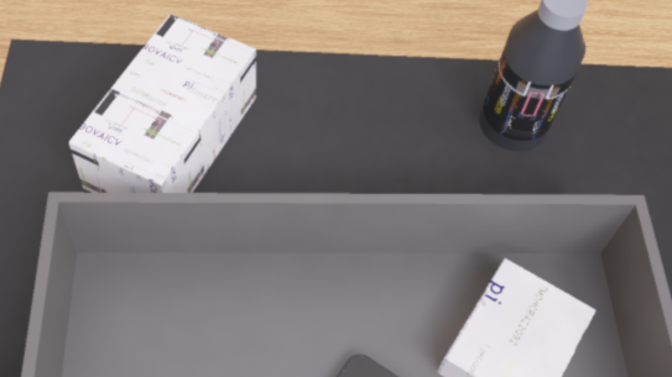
the box @ x=167, y=113 distance from lens = 635 millimeters
point x=451, y=101 distance to camera = 740 millimeters
point x=115, y=152 depth value = 614 millimeters
d(the box @ x=167, y=113, the bottle @ x=535, y=71) = 263 millimeters
more distant of the bottle @ x=535, y=71 / point x=276, y=48 = point x=276, y=48
depth reading for point x=246, y=35 = 1582 millimeters
point x=105, y=262 range from camera = 635 millimeters
depth to point x=267, y=270 = 643 millimeters
